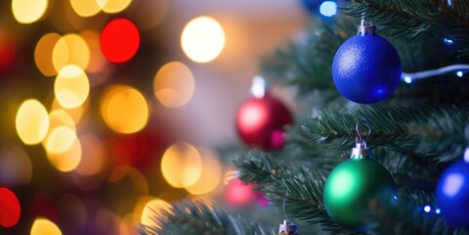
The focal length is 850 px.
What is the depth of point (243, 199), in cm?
114.3
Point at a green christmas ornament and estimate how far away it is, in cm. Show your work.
Pixel: (358, 189)
Edges: (345, 227), (370, 153)
Span in the image = √((370 − 345)² + (227 − 153)²) = 78 px
Physical span ≈ 6.1 cm
Depth = focal length × physical span ÷ span in the image = 850 × 6.1 ÷ 78 = 66.5 cm
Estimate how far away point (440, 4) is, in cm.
65.7
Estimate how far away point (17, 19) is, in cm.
141.8
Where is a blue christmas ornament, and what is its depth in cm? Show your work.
Pixel: (366, 67)
Edges: (363, 20), (365, 103)
Span in the image = √((365 − 363)² + (103 − 20)²) = 83 px
Physical span ≈ 6.7 cm
Depth = focal length × physical span ÷ span in the image = 850 × 6.7 ÷ 83 = 68.6 cm
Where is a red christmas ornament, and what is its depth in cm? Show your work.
Pixel: (263, 122)
Edges: (251, 98), (276, 149)
Span in the image = √((276 − 251)² + (149 − 98)²) = 57 px
Physical span ≈ 6.5 cm
Depth = focal length × physical span ÷ span in the image = 850 × 6.5 ÷ 57 = 96.9 cm
